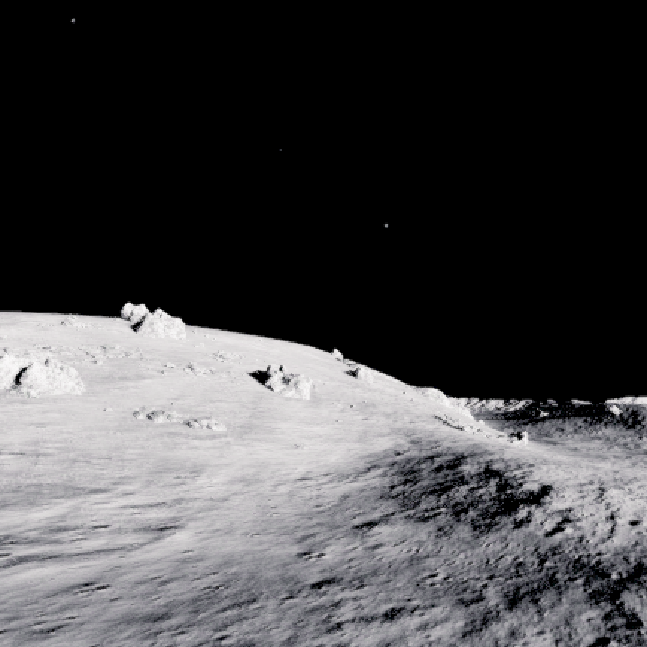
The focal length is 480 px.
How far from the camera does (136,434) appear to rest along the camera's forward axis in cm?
3395

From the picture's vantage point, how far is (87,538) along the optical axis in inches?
719

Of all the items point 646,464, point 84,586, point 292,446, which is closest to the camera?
point 84,586

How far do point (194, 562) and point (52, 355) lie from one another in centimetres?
4022

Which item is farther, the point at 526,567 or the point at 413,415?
the point at 413,415

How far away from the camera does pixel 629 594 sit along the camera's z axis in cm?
1198

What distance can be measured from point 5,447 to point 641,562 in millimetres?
30640

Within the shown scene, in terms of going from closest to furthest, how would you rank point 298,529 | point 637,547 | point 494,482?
point 637,547 < point 298,529 < point 494,482

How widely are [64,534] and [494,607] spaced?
15.4 m

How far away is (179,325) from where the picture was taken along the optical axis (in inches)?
2768

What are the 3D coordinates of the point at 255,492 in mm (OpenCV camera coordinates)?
(-3457, 9222, 26011)

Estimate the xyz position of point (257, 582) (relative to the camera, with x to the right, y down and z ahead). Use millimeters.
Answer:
(-1847, 7645, 14087)

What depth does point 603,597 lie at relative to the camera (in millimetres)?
11958

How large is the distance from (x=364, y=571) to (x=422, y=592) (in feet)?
7.58

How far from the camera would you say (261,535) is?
1887 cm

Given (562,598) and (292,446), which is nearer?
(562,598)

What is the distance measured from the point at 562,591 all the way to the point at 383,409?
154 ft

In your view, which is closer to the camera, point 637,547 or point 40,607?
point 40,607

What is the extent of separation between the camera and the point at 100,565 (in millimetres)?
15713

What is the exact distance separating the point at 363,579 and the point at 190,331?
2531 inches

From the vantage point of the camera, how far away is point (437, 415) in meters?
65.3

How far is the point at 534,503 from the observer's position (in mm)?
21529

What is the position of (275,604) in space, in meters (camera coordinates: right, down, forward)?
(-1.19, 7.42, 12.52)
